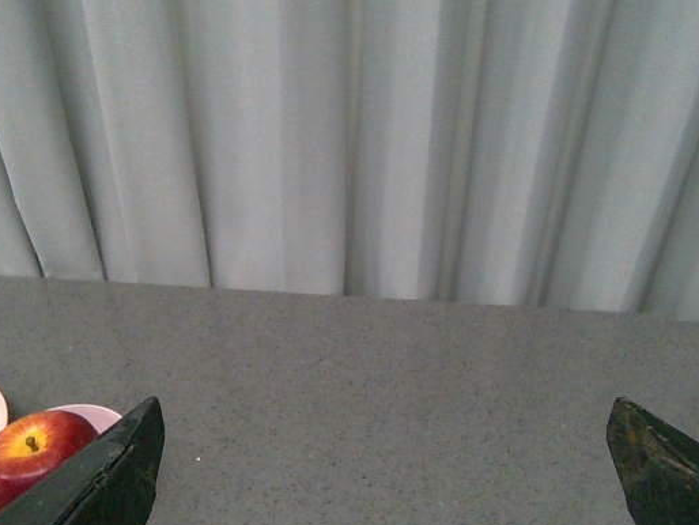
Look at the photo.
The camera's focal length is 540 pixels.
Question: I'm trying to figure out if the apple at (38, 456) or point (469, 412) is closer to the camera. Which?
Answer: It looks like the apple at (38, 456) is nearer.

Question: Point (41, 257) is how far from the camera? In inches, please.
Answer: 27.0 in or so.

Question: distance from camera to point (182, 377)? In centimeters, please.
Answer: Approximately 54.2 cm.

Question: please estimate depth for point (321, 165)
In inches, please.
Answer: Close to 24.7 in.

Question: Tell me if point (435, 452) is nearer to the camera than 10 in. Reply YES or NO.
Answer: NO

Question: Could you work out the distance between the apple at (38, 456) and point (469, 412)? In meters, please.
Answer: That's roughly 0.360 m.

